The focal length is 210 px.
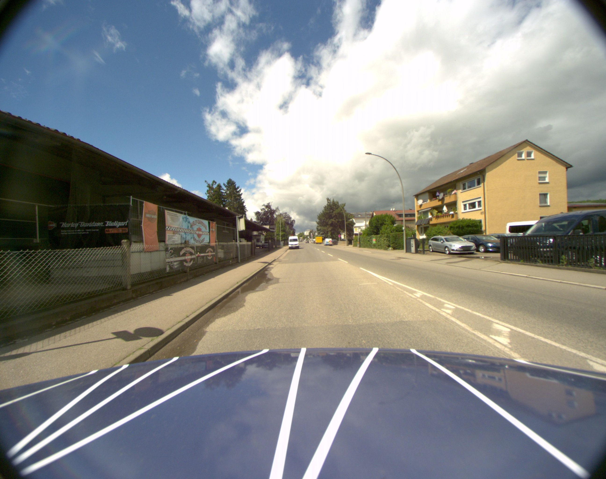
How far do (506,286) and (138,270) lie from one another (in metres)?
12.3

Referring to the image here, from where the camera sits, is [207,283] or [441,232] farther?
[441,232]

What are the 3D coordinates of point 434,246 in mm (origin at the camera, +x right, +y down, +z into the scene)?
(11607, 382, 18964)

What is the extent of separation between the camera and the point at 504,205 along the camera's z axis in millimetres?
25044

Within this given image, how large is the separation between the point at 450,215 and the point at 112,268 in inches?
1438

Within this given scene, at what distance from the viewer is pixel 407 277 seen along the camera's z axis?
8.86 meters

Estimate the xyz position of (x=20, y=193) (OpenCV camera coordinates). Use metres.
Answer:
(-10.10, -1.71, 7.59)

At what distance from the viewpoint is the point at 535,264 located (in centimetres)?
955

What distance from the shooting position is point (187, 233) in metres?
10.3

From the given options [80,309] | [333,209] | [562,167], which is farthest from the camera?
[333,209]

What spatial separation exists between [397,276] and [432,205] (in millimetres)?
31545

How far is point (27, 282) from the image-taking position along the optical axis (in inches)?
295

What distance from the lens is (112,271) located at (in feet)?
22.1

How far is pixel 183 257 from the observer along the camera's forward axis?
7902 mm

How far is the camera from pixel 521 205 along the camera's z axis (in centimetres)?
2510

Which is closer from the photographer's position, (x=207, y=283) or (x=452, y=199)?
(x=207, y=283)

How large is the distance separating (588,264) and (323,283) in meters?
9.54

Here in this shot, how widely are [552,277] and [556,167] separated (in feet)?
94.5

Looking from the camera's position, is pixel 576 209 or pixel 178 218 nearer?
pixel 178 218

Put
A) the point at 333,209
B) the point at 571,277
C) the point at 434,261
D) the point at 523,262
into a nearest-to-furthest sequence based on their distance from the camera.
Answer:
the point at 571,277
the point at 523,262
the point at 434,261
the point at 333,209

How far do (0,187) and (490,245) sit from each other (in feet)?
86.6

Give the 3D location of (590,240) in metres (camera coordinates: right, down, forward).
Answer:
(10.62, -0.05, 7.90)

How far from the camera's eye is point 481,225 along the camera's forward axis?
25.3 meters
